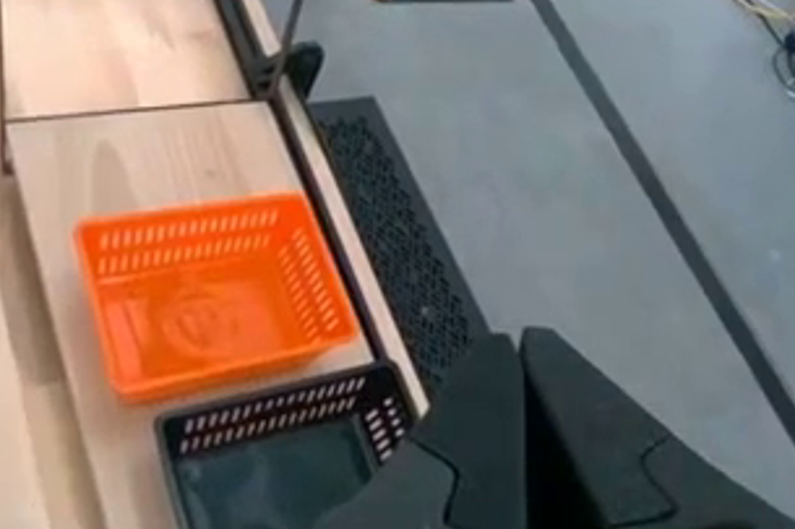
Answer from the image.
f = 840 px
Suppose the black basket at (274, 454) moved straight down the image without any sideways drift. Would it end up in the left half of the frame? yes
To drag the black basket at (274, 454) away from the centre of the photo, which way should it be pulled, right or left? left
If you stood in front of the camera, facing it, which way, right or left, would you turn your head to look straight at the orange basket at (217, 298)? right
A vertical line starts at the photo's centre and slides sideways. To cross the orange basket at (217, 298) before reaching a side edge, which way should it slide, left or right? left
